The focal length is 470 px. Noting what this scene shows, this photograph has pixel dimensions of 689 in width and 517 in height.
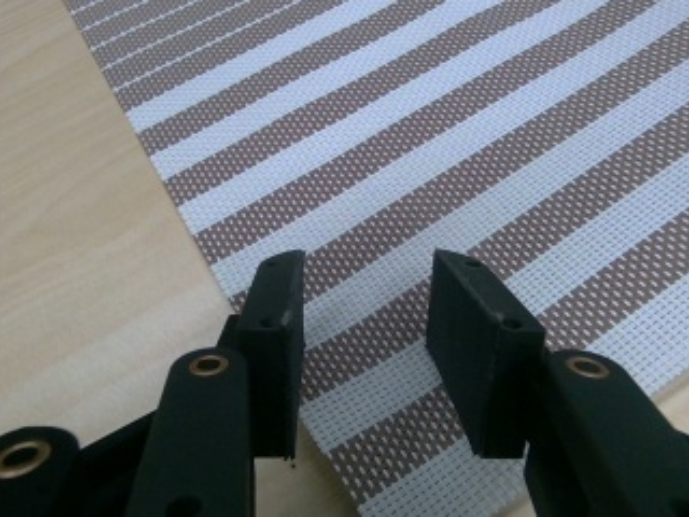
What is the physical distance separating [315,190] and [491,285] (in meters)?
0.069

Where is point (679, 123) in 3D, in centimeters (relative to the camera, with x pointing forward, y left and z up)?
(13.9, -9.7, 3.9)

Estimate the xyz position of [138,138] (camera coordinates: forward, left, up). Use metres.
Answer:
(0.149, 0.067, 0.039)

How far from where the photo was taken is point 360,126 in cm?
14.5

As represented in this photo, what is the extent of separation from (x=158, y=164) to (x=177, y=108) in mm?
23

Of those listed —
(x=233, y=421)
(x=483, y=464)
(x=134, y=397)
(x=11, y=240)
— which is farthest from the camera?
(x=11, y=240)

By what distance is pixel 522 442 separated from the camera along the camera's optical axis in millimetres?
75

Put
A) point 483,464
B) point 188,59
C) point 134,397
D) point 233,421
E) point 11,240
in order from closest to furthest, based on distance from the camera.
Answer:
point 233,421, point 483,464, point 134,397, point 11,240, point 188,59

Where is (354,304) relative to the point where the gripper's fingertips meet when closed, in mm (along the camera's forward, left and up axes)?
(6, 3, -4)

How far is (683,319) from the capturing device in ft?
0.372

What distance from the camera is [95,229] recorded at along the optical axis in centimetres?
13.4

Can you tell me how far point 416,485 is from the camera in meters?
0.086

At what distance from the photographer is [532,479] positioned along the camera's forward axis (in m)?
0.071

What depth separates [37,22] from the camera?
0.586ft

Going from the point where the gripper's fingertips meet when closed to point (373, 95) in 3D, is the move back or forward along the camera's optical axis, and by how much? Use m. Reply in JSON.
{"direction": "forward", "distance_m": 0.037}

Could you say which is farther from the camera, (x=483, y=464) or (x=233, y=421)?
(x=483, y=464)

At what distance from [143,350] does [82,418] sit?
21 mm

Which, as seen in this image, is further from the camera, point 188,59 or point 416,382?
point 188,59

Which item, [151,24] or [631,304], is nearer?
[631,304]

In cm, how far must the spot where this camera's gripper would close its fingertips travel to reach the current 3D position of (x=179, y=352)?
5.0

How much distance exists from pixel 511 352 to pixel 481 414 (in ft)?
0.039

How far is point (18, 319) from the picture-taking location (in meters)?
0.123

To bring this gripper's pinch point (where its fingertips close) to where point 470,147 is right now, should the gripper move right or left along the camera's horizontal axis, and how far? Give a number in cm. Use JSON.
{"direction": "right", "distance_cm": 3.2}

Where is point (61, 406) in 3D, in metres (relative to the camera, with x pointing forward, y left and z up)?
(0.112, 0.070, -0.037)

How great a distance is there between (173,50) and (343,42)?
6.2 centimetres

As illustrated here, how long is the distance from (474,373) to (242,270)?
70mm

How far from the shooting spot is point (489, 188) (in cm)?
13.3
